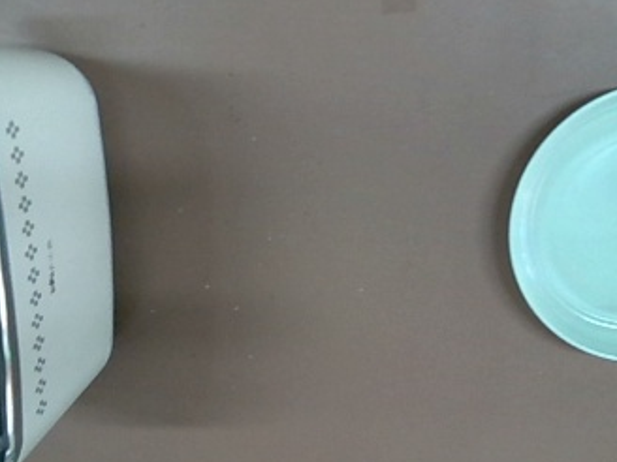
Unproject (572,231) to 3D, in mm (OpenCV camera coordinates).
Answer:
(189, 1, 516)

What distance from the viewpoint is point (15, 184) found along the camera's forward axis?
38.3cm

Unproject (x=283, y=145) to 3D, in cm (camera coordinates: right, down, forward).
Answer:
(-1.8, -6.1, 52.4)

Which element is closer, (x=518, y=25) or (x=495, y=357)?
(x=518, y=25)

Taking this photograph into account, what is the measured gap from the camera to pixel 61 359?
0.441 meters

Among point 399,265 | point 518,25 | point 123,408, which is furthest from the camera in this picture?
point 123,408

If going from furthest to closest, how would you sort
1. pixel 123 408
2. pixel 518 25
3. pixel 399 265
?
pixel 123 408 > pixel 399 265 > pixel 518 25

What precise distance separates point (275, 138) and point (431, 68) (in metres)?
0.119

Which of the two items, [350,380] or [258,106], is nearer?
[258,106]

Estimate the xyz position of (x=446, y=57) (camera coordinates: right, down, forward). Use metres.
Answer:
(0.095, -0.120, 0.504)

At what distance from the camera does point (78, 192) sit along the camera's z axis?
46.5 cm

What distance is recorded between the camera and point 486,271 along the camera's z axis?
0.534 metres

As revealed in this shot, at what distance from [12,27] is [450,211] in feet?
1.102

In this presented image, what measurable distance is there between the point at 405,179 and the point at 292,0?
14.6cm

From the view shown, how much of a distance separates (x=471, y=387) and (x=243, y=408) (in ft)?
0.582

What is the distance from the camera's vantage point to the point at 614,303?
0.524m

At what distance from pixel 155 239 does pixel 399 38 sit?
22.8cm

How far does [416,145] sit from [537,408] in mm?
224

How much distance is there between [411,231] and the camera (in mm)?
531

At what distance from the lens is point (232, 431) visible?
1.881ft

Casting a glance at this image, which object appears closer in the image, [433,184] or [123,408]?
[433,184]

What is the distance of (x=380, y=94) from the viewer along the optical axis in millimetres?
512

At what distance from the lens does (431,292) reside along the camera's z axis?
21.24 inches
